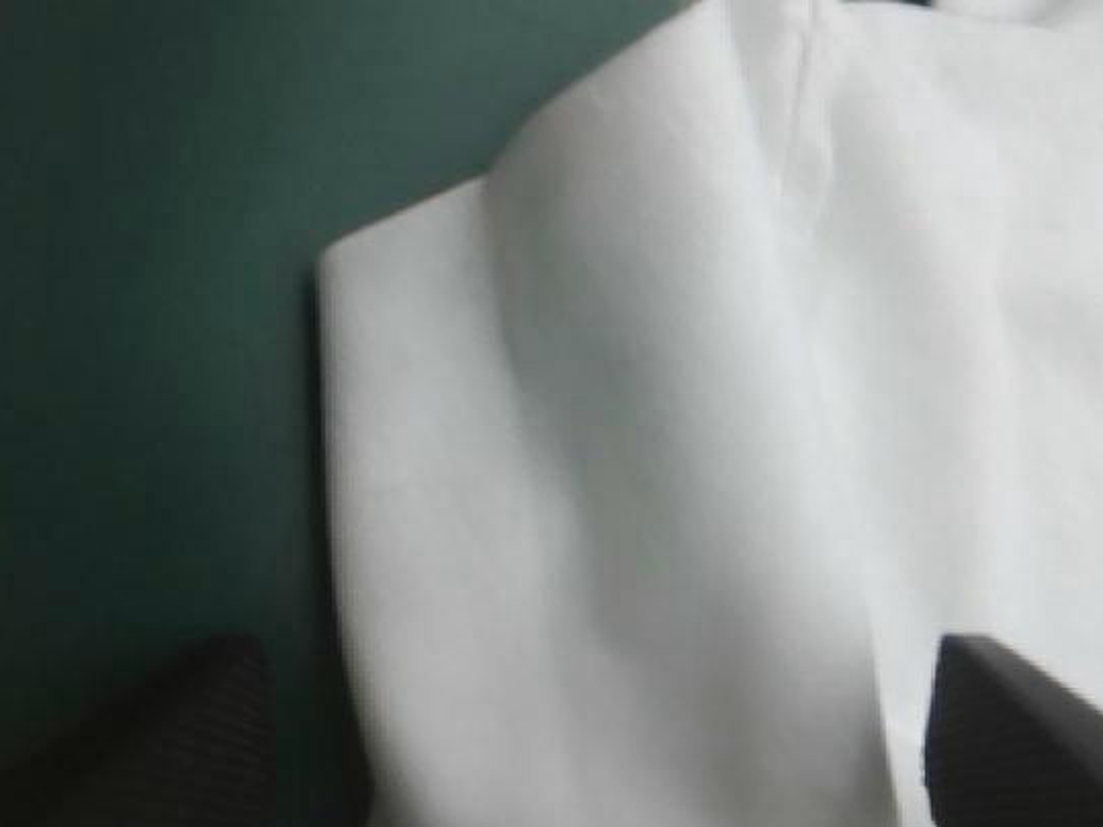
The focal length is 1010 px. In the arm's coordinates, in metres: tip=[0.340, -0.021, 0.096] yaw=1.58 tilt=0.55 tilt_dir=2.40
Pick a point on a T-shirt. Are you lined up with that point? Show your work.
T-shirt: at (768, 514)
Going straight down, the gripper lands at: (608, 706)
Gap right in the picture ≈ 0.015 m
Gap up in the picture ≈ 0.022 m
Picture right, in the arm's axes = (cos(yaw), sin(yaw)) = (cos(1.58), sin(1.58)) = (-0.009, 1.000)
Picture up, in the arm's axes = (-sin(yaw), cos(yaw)) = (-1.000, -0.009)
Move = gap right × picture right + gap up × picture up = 0.015 × (-0.009, 1.000) + 0.022 × (-1.000, -0.009) = (-0.022, 0.015) m
Goal = tip + move = (0.340, -0.021) + (-0.022, 0.015) = (0.318, -0.006) m
Length of the move = √((-0.022)² + 0.015²) = 0.027 m
Lined up (within 0.02 m)? 0.027 ≥ 0.02, so no
